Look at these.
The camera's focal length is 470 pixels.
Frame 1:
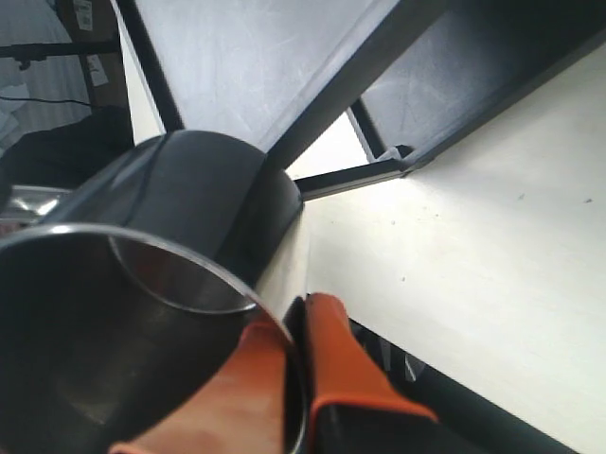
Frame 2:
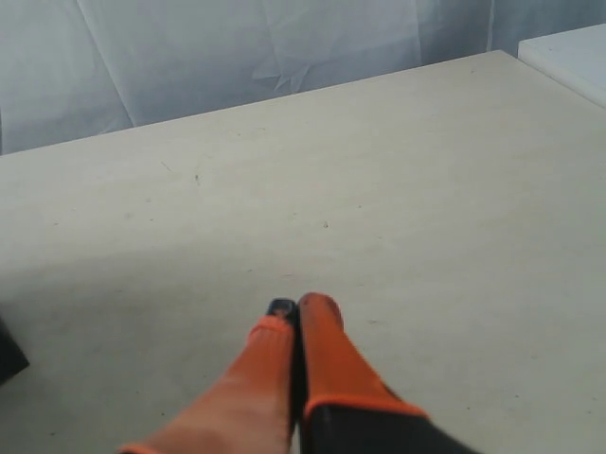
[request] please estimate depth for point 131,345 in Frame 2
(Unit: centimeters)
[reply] I'd say 34.6 centimeters.
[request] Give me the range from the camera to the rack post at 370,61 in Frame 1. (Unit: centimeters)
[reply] Close to 15.2 centimeters.
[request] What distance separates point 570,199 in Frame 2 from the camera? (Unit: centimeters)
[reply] 39.0 centimeters, roughly.
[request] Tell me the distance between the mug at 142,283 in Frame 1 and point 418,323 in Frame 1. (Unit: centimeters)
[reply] They're about 30.7 centimeters apart.
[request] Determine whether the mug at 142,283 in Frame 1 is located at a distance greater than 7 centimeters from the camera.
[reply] yes
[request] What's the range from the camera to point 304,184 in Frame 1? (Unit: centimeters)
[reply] Maybe 31.1 centimeters.
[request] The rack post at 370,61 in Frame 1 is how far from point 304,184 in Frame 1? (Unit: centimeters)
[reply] I get 16.4 centimeters.
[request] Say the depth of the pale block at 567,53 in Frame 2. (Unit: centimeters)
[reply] I'd say 58.3 centimeters.
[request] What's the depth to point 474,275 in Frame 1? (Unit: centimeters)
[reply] I'd estimate 35.3 centimeters.
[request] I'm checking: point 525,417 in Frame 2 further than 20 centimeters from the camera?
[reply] yes
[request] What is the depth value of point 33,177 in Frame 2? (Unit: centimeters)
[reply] The camera is 57.9 centimeters from point 33,177 in Frame 2.
